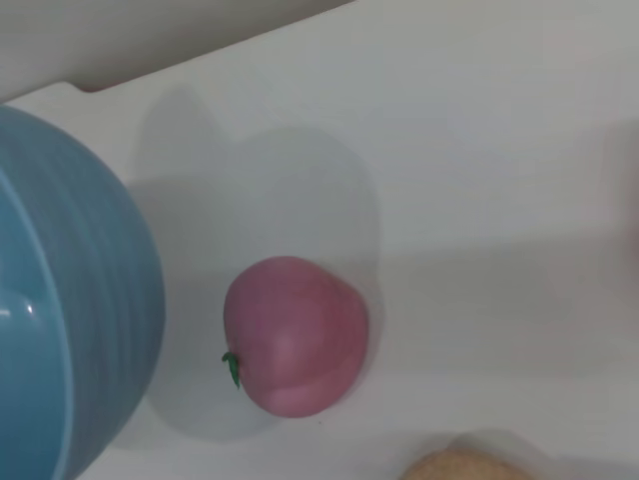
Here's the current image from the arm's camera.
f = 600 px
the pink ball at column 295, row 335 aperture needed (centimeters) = 5.8
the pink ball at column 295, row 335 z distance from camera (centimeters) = 22.2
